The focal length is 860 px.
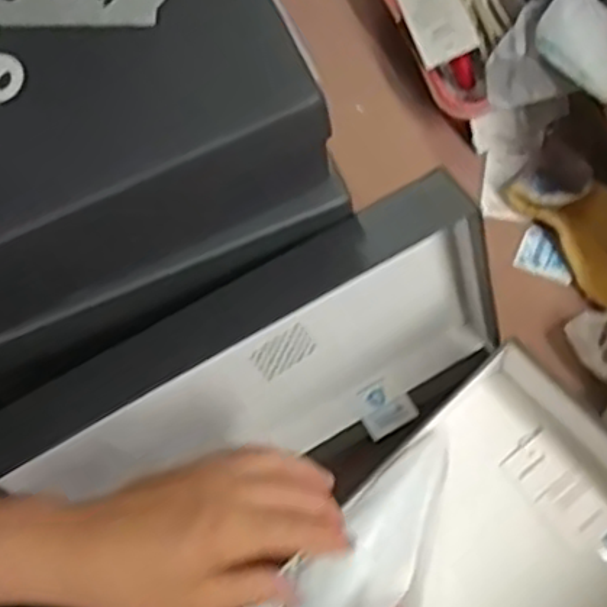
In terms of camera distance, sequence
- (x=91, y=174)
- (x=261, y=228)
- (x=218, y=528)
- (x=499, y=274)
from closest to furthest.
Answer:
(x=91, y=174) → (x=218, y=528) → (x=261, y=228) → (x=499, y=274)

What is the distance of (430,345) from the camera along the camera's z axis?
63.3 centimetres

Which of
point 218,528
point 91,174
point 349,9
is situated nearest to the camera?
point 91,174

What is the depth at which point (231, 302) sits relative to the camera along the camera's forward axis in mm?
468

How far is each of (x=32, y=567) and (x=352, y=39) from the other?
47.5cm

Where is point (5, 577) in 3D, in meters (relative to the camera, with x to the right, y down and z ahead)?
(-0.133, 0.123, 0.407)

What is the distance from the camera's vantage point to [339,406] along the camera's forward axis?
616mm

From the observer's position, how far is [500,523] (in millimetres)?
589

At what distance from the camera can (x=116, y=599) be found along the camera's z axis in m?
0.420

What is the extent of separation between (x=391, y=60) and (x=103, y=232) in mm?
363

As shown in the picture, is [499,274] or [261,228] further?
[499,274]

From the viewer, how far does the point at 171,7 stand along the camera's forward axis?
398 mm

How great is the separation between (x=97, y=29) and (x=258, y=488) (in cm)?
23.3

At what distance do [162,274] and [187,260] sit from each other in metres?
0.015

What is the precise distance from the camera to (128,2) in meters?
0.399

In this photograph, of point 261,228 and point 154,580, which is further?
point 261,228

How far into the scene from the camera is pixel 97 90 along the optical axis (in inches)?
15.43

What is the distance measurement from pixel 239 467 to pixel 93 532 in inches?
3.11

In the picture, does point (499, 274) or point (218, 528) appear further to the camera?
point (499, 274)

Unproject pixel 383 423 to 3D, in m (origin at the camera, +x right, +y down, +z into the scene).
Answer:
(0.057, 0.084, 0.603)

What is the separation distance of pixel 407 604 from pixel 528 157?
0.339m

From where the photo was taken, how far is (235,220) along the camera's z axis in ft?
1.504

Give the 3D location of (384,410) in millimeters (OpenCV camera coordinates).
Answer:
(58, 75, 607)
